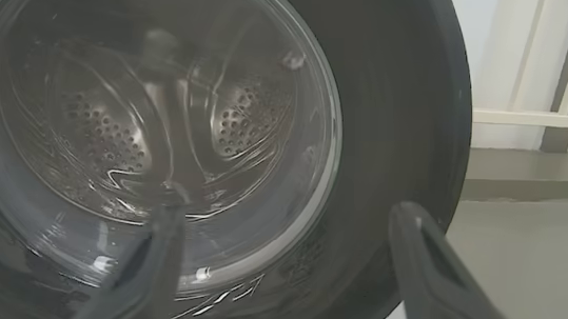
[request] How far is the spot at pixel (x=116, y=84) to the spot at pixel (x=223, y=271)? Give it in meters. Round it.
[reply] 0.20 meters
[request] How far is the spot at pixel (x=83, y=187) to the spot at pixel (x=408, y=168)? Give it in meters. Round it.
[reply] 0.31 meters
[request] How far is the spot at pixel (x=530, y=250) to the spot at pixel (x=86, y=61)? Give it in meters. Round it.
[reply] 1.15 meters
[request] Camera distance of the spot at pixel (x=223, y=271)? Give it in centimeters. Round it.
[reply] 49 centimeters
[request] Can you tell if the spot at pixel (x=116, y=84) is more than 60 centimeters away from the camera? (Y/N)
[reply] N
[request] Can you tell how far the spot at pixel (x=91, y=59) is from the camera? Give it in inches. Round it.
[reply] 18 inches
